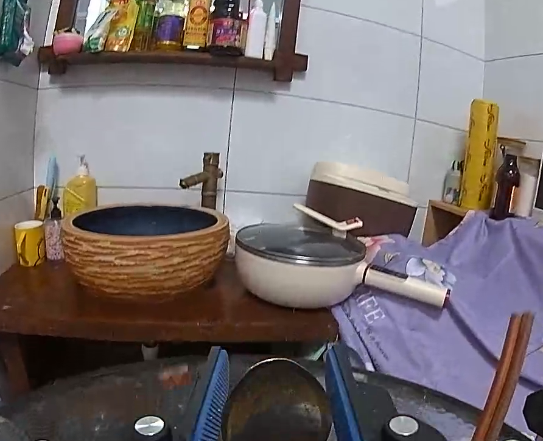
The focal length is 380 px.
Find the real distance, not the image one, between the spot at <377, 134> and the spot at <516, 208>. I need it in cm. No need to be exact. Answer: 50 cm
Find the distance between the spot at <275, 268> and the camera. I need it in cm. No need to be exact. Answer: 71 cm
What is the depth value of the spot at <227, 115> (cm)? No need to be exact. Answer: 106 cm
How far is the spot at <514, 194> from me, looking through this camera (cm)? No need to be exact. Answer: 91 cm
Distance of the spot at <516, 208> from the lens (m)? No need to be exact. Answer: 0.91 m
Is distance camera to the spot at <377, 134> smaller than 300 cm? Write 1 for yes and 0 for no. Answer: 1
